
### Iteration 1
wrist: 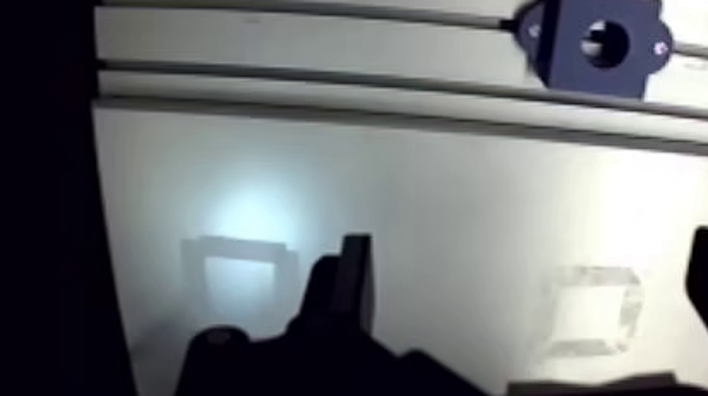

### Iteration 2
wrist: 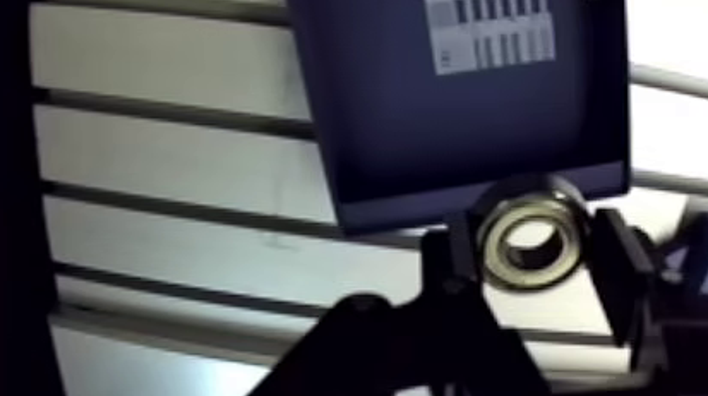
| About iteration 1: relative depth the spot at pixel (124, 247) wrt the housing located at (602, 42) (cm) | 9 |

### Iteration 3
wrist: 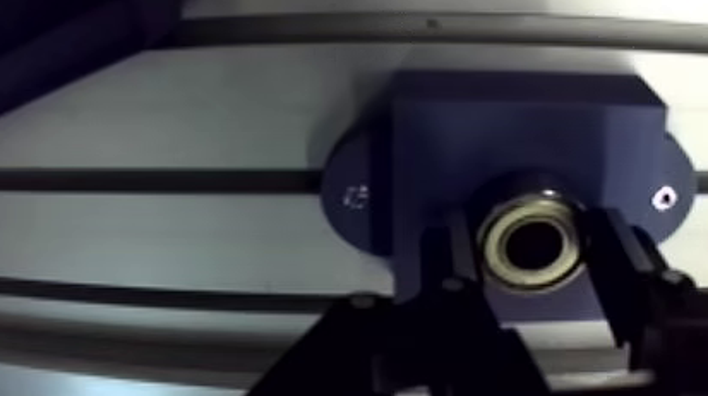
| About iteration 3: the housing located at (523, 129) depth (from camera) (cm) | 17 |
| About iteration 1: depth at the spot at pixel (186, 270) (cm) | 54 |

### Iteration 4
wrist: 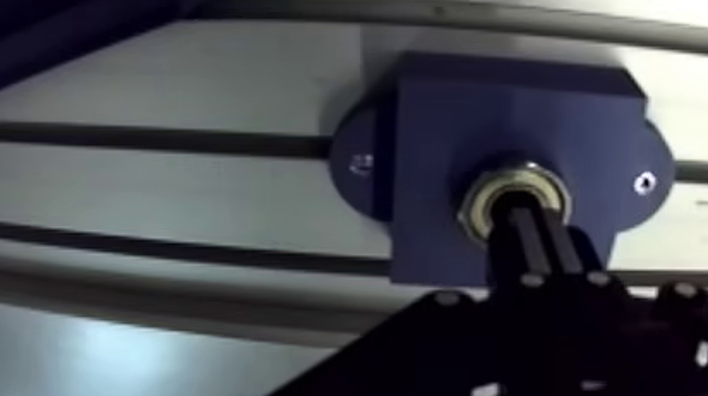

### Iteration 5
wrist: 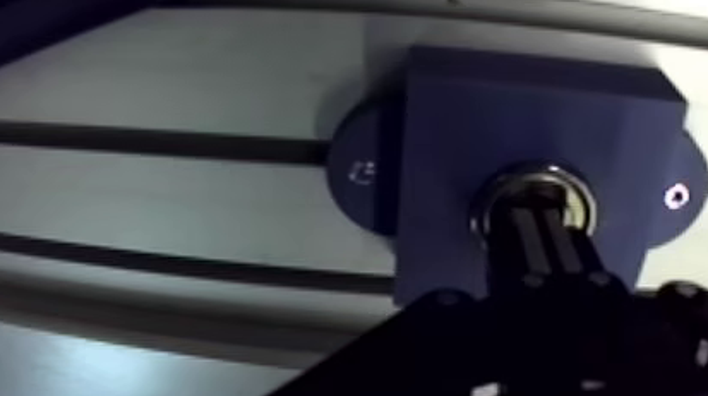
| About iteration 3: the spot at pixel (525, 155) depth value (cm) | 17 |

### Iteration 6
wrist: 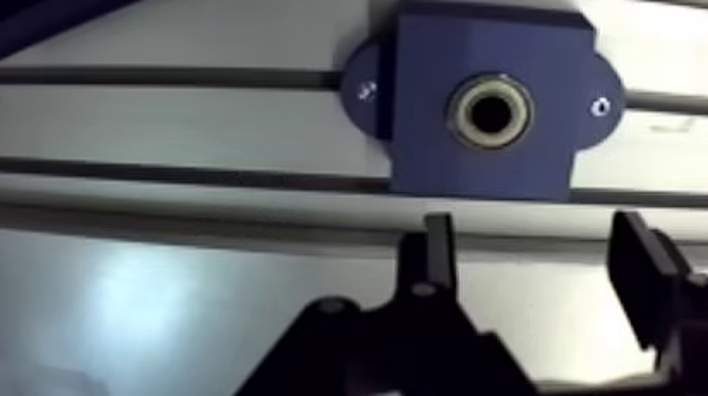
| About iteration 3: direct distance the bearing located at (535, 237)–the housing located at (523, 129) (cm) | 3 |
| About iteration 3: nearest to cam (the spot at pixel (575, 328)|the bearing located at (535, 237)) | bearing located at (535, 237) |
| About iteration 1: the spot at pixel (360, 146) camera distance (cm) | 48 |
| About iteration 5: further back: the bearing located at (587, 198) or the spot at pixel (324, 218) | spot at pixel (324, 218) |
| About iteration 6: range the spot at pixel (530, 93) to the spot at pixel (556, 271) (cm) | 10 |
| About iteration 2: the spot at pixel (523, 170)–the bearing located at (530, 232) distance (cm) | 11 |
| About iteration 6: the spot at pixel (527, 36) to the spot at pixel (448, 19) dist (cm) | 3 |
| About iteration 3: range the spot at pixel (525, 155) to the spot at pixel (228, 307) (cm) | 13 |
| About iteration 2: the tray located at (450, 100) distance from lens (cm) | 27 |
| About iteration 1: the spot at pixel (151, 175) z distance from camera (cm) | 50 |
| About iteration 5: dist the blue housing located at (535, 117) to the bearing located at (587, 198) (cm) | 3 |
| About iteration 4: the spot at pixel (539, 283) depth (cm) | 13 |
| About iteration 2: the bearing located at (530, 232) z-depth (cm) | 18 |
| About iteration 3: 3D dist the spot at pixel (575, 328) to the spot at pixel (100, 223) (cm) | 18 |
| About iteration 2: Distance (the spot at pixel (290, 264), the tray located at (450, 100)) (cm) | 12 |
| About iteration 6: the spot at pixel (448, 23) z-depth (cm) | 23 |
